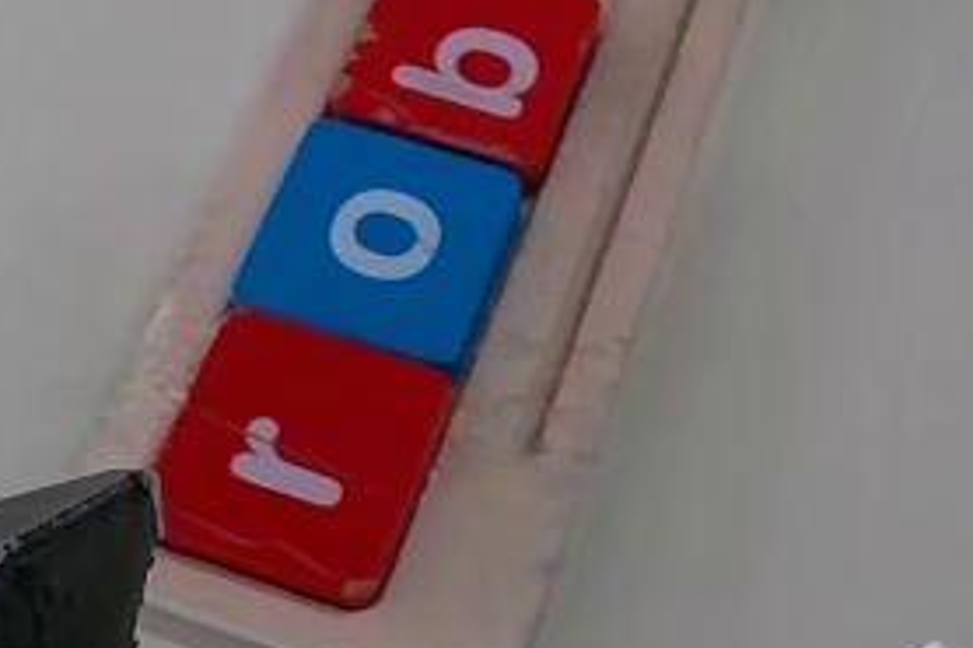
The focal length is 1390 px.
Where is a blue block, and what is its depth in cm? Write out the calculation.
Pixel: (386, 239)
Edges: (270, 205), (498, 276)
Span in pixels = sqrt((498 - 270)^2 + (276 - 205)^2) = 239 px
Actual span: about 3.1 cm
Distance = focal length * actual span / span in pixels = 1390 * 3.1 / 239 = 18.0 cm
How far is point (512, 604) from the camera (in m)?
0.166
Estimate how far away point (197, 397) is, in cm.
16.9
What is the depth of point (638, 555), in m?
0.172
